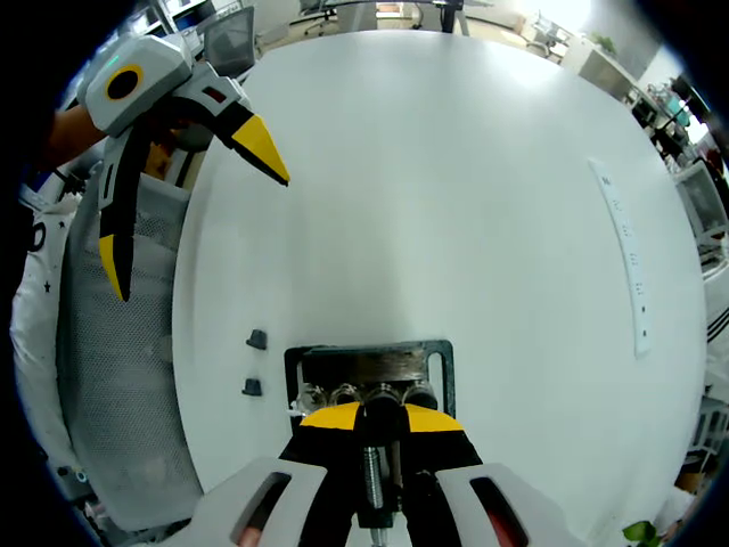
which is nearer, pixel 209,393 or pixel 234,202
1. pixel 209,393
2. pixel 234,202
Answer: 1
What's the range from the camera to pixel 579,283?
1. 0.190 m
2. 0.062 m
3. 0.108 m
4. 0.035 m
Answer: 1
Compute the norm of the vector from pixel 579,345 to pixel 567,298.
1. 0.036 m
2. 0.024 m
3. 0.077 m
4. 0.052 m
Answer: 4
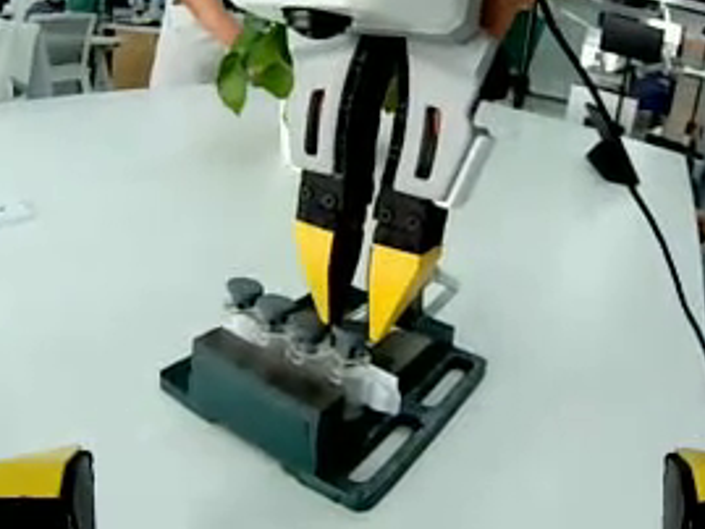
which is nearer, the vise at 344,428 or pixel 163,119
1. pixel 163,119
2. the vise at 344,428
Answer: 2
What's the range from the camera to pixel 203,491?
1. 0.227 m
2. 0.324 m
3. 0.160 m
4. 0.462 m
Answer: 1
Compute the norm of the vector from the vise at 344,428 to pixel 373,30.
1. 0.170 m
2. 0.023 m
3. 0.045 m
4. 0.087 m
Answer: 1
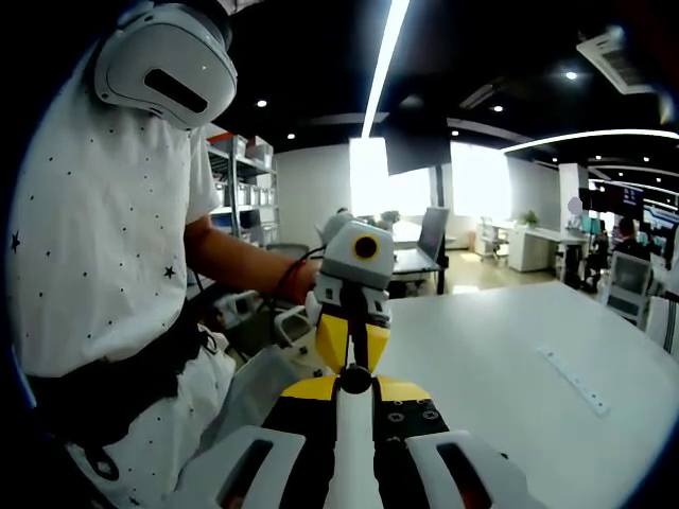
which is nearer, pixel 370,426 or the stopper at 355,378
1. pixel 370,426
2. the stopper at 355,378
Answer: 2
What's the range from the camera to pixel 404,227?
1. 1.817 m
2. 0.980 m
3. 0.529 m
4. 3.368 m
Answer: 4
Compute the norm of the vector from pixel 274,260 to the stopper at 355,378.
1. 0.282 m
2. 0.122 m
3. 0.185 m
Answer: 1
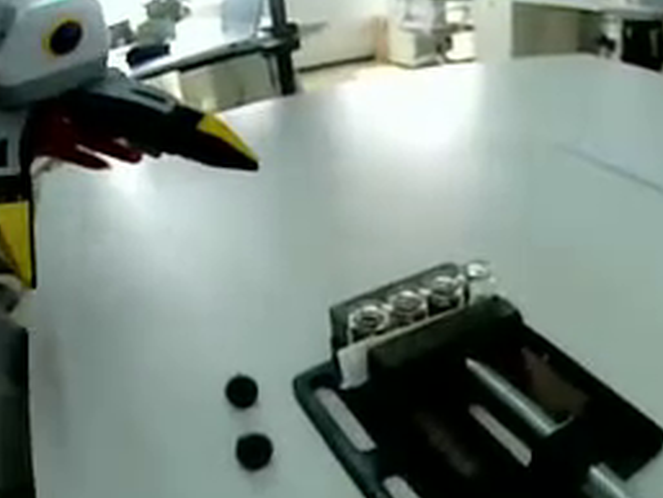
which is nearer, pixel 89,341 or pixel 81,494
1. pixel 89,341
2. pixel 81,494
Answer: 2
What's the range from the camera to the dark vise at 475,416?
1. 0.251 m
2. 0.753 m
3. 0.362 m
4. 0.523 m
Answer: 1
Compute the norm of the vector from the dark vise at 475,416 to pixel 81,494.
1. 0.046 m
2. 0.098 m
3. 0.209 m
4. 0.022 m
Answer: 3
